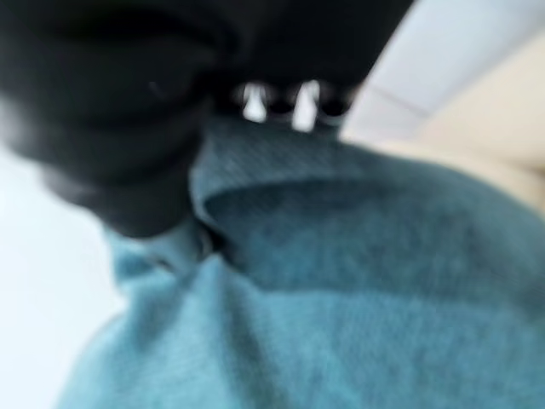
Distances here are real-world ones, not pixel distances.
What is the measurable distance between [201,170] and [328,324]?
0.222ft

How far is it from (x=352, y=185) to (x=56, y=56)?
83 millimetres

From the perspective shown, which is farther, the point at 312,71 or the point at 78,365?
the point at 78,365

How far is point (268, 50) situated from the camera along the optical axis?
2.44 inches

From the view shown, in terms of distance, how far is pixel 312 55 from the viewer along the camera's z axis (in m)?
0.066

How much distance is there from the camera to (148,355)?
9.8 centimetres

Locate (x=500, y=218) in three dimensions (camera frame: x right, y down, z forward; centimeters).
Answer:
(8.4, 0.0, 9.4)

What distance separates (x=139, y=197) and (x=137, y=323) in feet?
0.195

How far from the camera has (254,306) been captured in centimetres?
9.4

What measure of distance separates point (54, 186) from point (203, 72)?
0.040 meters

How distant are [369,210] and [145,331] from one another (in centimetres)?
9.1

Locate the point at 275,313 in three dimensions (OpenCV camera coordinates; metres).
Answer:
(0.005, 0.033, 0.093)

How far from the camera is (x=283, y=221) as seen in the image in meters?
0.093

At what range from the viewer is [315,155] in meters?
0.092

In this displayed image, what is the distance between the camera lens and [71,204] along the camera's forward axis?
6.0 cm

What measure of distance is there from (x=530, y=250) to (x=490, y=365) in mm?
42

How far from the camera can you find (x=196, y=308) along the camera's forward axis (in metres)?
0.097

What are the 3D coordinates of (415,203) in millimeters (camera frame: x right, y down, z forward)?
(53, -5, 92)

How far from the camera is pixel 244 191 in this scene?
3.76 inches
